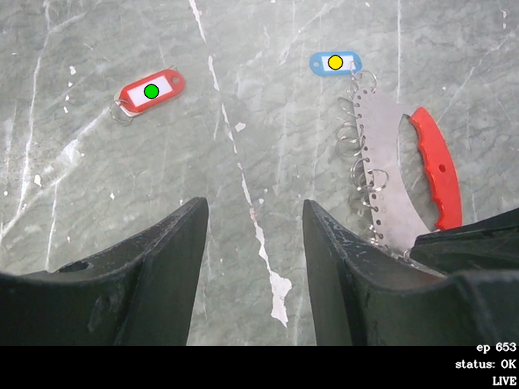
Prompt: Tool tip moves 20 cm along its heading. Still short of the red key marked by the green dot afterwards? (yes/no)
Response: No

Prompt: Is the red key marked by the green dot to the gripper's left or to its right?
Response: left

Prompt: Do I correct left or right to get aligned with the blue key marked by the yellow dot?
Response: right

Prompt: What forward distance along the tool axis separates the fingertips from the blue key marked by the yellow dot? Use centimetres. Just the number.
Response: 18

